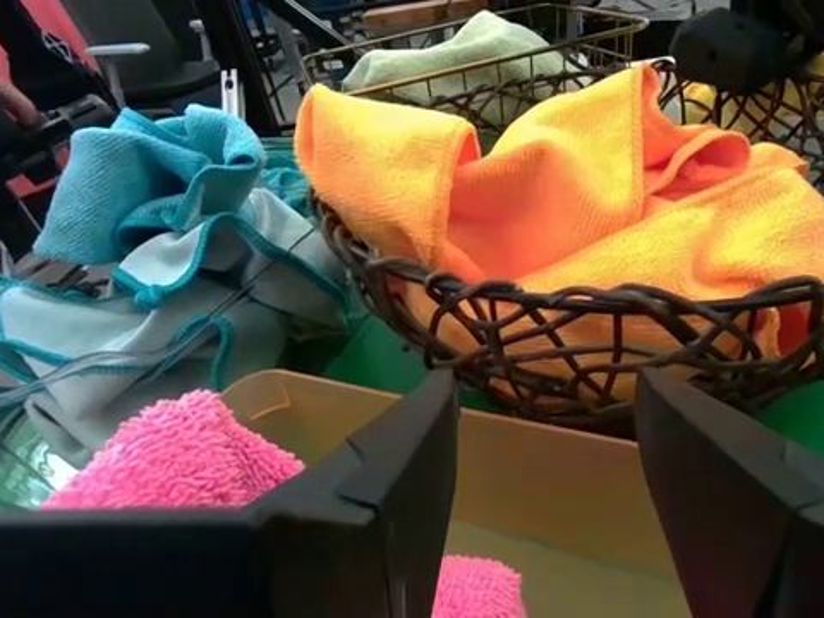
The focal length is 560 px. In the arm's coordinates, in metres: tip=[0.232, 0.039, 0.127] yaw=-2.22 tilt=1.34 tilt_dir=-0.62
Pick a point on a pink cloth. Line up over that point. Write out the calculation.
Pink cloth: pixel (170, 457)
Spot straight below the gripper: below the picture
Gap right in the picture ≈ -0.086 m
Gap up in the picture ≈ 0.005 m
Picture right, in the arm's axes = (cos(yaw), sin(yaw)) = (cos(-2.22), sin(-2.22)) = (-0.605, -0.797)
Picture up, in the arm's axes = (-sin(yaw), cos(yaw)) = (0.797, -0.605)
Move = gap right × picture right + gap up × picture up = -0.086 × (-0.605, -0.797) + 0.005 × (0.797, -0.605) = (0.056, 0.066) m
Target = tip + move = (0.232, 0.039) + (0.056, 0.066) = (0.288, 0.105) m
Distance to move = √(0.056² + 0.066²) = 0.087 m
Lined up to begin with (within 0.02 m)? 0.087 ≥ 0.02, so no
